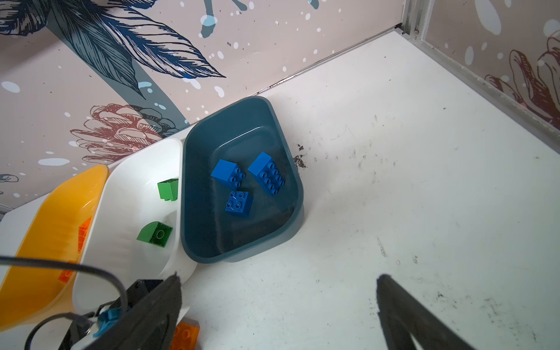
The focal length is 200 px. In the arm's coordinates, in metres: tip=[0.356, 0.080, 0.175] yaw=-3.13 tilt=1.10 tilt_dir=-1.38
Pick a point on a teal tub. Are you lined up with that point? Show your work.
Teal tub: pixel (194, 182)
Where the gripper would land if it went straight down: (326, 302)
Offset right in the image ≈ -0.177 m
Offset up in the image ≈ 0.153 m
Image right, in the arm's axes = (cos(yaw), sin(yaw)) = (cos(-3.13), sin(-3.13)) = (-1.000, -0.012)
Image up, in the arm's axes = (-sin(yaw), cos(yaw)) = (0.012, -1.000)
Move = offset right × image right + offset up × image up = -0.177 × (-1.000, -0.012) + 0.153 × (0.012, -1.000) = (0.179, -0.151) m
Target = tip + move = (0.356, 0.080) + (0.179, -0.151) = (0.535, -0.071) m
Distance to move = √(0.179² + (-0.151)²) = 0.234 m
Lined up (within 0.02 m)? 0.234 ≥ 0.02, so no
